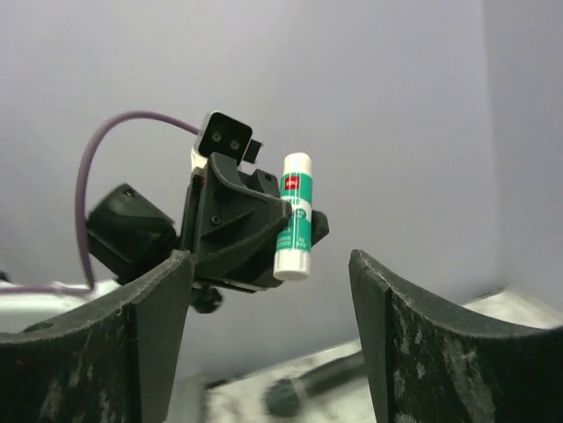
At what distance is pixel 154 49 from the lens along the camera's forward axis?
573 mm

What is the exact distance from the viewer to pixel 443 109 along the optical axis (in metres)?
0.703

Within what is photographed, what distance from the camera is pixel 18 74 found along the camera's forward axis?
54.7 cm

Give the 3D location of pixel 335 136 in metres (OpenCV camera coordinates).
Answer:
(0.101, -0.152, 0.677)

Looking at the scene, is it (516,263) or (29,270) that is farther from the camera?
(516,263)

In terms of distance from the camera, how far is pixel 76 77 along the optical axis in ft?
1.845

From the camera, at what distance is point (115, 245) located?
0.309 m

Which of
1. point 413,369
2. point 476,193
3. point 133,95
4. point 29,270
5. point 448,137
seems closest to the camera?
point 413,369

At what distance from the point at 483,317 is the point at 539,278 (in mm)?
821

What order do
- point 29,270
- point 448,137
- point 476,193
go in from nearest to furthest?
point 29,270
point 448,137
point 476,193

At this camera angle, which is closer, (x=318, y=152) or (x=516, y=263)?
(x=318, y=152)

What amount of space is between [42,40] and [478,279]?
100.9 cm

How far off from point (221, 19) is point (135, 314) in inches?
23.96

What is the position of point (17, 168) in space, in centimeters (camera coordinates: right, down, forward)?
(-46.0, -7.8, 58.7)

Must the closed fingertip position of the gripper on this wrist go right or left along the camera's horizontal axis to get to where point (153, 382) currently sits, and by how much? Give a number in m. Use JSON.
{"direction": "left", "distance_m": 0.033}

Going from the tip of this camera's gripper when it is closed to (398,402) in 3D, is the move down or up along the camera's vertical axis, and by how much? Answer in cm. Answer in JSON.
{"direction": "down", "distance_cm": 2.8}

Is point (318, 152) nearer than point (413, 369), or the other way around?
point (413, 369)

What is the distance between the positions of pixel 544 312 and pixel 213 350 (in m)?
0.711

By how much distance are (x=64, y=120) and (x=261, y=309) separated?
0.521 m

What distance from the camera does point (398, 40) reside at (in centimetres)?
64.8

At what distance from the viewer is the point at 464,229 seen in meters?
0.791

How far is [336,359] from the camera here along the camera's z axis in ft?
2.149

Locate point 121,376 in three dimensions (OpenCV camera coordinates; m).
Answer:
(-0.040, 0.040, 0.083)

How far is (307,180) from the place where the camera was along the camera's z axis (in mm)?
202

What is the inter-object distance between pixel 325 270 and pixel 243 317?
0.208 metres

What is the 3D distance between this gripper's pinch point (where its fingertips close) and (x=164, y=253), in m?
0.207

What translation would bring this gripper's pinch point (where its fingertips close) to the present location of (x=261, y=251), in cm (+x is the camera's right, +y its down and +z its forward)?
(-0.8, 0.4, 6.6)
